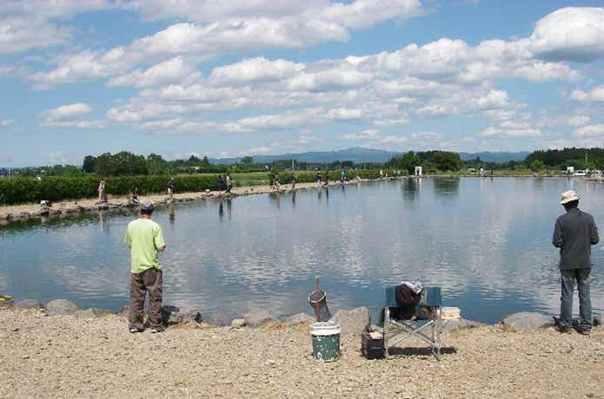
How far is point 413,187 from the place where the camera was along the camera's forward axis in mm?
60031

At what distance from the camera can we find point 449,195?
44.9 m

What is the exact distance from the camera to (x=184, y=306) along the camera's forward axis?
11789 mm

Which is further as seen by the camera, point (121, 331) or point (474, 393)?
point (121, 331)

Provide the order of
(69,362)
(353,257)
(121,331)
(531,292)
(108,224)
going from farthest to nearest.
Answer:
(108,224) → (353,257) → (531,292) → (121,331) → (69,362)

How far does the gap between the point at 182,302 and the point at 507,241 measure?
11297 mm

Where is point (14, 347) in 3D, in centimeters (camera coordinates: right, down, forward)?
(-359, 185, 816)

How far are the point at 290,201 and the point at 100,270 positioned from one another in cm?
2553

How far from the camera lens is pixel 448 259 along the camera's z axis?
16.2 meters

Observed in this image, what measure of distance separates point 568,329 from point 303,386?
4091mm

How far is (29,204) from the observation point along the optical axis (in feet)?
116

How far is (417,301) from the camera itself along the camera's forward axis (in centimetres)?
761

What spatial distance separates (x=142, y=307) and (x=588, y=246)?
19.8 feet

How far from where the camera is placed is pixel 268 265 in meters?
15.8

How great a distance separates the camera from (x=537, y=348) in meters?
7.82

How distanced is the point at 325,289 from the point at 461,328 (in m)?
4.34

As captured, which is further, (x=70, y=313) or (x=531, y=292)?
(x=531, y=292)

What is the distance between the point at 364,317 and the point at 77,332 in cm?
394

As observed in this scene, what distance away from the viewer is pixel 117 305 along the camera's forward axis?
12.0m

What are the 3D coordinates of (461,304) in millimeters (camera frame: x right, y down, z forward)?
(2828, 1878, 11633)

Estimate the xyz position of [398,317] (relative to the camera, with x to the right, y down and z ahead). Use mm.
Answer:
(1143, 1396, 7754)

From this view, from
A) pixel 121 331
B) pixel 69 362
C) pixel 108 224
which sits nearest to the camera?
pixel 69 362

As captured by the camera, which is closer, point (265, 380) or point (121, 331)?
point (265, 380)
